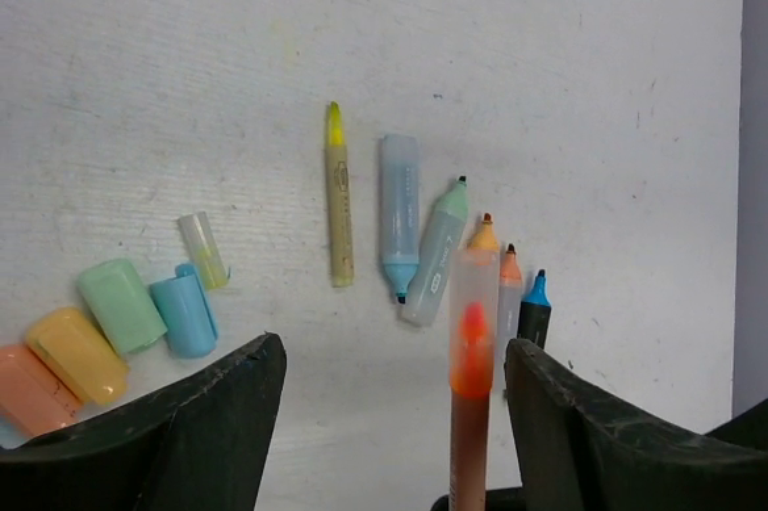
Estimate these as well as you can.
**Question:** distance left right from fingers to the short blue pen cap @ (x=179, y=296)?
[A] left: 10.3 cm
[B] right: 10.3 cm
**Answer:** [A] left: 10.3 cm

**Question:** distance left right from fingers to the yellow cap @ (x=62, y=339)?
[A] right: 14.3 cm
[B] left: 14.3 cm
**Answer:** [B] left: 14.3 cm

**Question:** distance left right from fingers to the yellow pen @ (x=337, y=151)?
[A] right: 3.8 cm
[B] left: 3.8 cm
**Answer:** [B] left: 3.8 cm

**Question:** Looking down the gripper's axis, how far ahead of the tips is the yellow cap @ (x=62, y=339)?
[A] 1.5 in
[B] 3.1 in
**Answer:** [A] 1.5 in

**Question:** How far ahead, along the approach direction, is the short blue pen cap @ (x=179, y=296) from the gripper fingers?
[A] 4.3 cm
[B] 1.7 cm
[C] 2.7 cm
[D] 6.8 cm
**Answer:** [D] 6.8 cm

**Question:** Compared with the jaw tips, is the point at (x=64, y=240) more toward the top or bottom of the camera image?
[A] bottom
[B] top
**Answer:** [B] top

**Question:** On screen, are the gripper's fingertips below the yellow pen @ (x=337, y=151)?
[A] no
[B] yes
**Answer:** [B] yes

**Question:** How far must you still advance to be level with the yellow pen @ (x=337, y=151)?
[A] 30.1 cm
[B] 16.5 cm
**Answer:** [B] 16.5 cm

